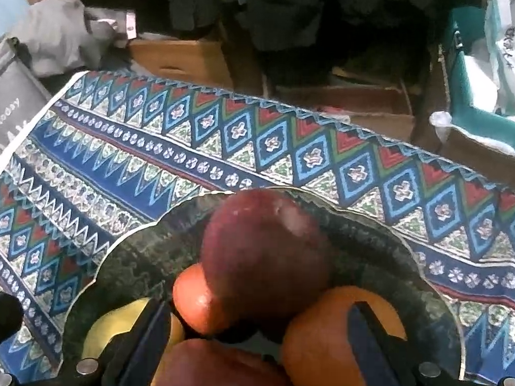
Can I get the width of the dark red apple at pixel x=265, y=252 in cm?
6.7
